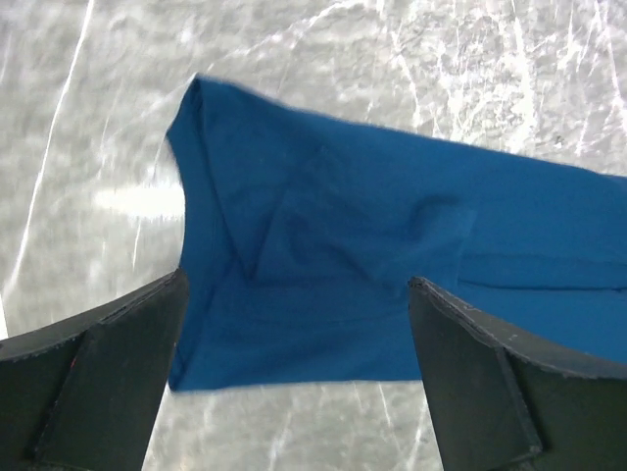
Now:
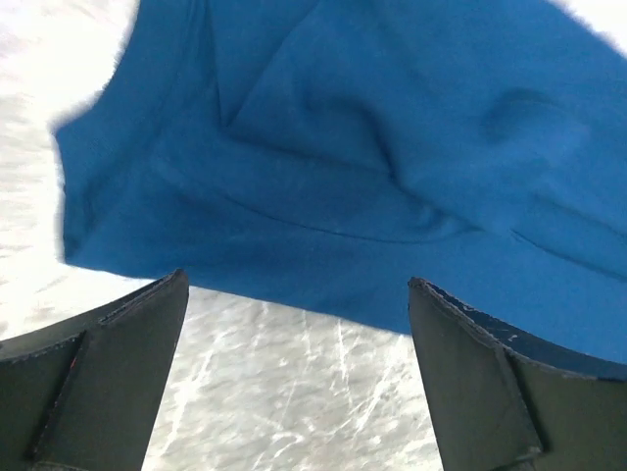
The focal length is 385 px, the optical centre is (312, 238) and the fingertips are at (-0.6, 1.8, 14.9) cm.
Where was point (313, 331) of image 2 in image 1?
[361, 389]
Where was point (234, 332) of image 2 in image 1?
[305, 396]
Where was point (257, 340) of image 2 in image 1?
[322, 400]
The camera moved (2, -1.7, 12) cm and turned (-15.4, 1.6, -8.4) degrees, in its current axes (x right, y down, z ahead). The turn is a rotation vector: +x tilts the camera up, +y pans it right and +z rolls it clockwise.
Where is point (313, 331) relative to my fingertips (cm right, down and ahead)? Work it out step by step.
In image 1: (361, 389)
Lens distortion: small
With the camera's turn undone = (361, 389) rotated by (15.4, -1.6, 8.4) degrees = (333, 283)
Parallax in y = 283 - 331 = -48 px
Pixels from centre = 283 - 238 = 45 px
Depth = (focal length × move down - pixels from centre × move ahead) / parallax = (385 × (-1.7) - 45 × 12) / (-48) = (-654.5 - 540) / (-48) = -1194.5 / (-48) = 24.9 cm
Right of the camera = (x - centre x) × depth / focal length = (313 - 312) × 24.9 / 385 = 0.1 cm
Down from the camera = (y - centre y) × depth / focal length = (331 - 238) × 24.9 / 385 = 6.0 cm
From the fingertips = (right, down, depth) - fingertips = (0.1, 6.0, 24.9) - (-0.6, 1.8, 14.9) = (0.7, 4.2, 10.0) cm
Between the fingers? no
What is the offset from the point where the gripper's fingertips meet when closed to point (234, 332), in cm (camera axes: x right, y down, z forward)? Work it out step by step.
In image 1: (305, 396)
Lens distortion: small
With the camera's turn undone = (305, 396) rotated by (15.4, -1.6, 8.4) degrees = (281, 282)
Parallax in y = 282 - 332 = -50 px
Pixels from centre = 282 - 238 = 44 px
Depth = (focal length × move down - pixels from centre × move ahead) / parallax = (385 × (-1.7) - 44 × 12) / (-50) = (-654.5 - 528) / (-50) = -1182.5 / (-50) = 23.6 cm
Right of the camera = (x - centre x) × depth / focal length = (234 - 312) × 23.6 / 385 = -4.8 cm
Down from the camera = (y - centre y) × depth / focal length = (332 - 238) × 23.6 / 385 = 5.8 cm
From the fingertips = (right, down, depth) - fingertips = (-4.8, 5.8, 23.6) - (-0.6, 1.8, 14.9) = (-4.2, 4.0, 8.7) cm
Between the fingers? no
